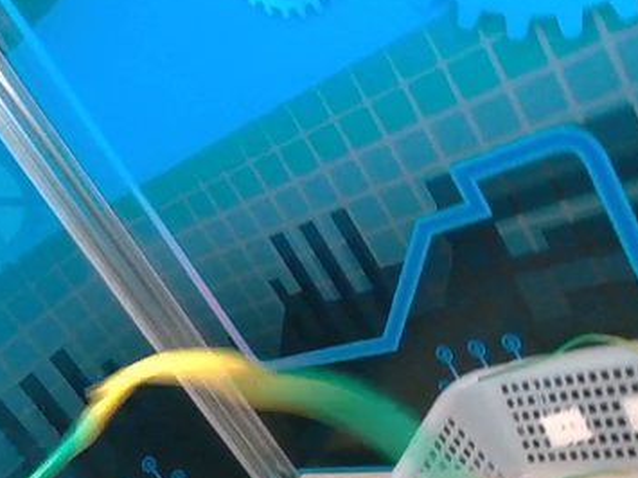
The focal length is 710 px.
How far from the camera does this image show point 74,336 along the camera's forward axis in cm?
78.9

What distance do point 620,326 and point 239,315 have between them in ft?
1.367

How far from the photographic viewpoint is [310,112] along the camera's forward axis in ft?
1.992

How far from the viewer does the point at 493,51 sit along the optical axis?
1.628 ft

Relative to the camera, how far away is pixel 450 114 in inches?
21.20

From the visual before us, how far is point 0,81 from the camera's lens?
77.5cm

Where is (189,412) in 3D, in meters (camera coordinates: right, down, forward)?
(-0.160, 0.215, 0.864)

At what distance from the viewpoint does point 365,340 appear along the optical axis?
71.5cm

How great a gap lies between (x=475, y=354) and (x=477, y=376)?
0.071 ft

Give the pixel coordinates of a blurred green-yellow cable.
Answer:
(227, 372)

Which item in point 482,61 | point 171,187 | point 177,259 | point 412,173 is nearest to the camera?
point 482,61

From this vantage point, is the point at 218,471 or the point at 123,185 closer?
the point at 123,185

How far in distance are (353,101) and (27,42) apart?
385 mm

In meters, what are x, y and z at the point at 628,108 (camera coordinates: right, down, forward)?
(0.205, -0.086, 0.466)

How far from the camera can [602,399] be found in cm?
56.4

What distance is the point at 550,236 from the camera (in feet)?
1.783

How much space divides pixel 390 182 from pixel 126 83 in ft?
0.958

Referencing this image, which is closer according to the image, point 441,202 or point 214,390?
point 441,202
